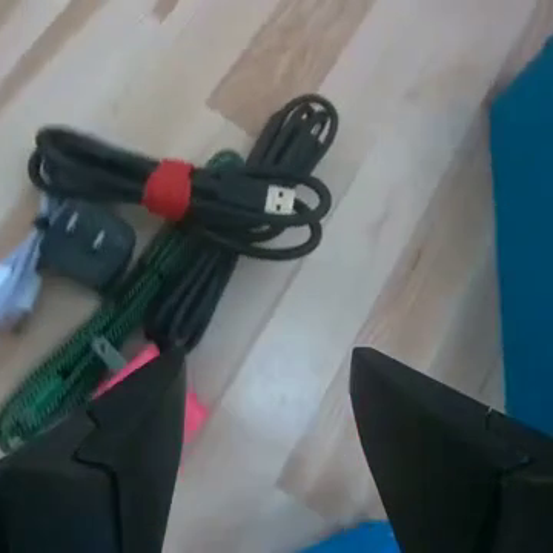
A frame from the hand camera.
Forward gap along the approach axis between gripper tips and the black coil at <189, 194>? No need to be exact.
Roughly 11 centimetres ahead of the tips.
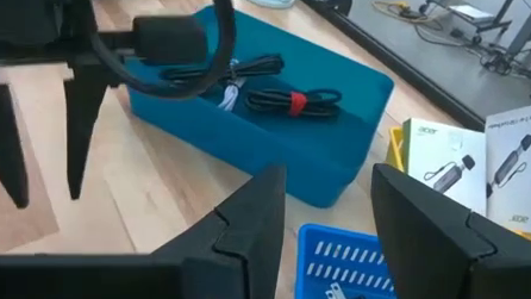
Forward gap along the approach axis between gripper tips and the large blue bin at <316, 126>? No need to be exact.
Roughly 33 centimetres ahead of the tips.
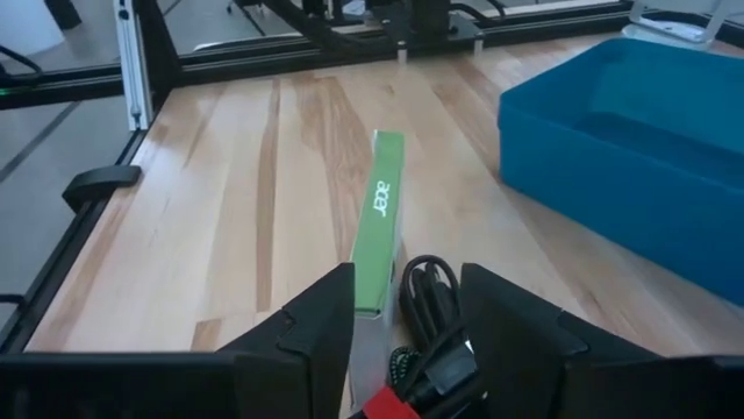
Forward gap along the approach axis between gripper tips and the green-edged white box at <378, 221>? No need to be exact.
Roughly 4 centimetres ahead of the tips.
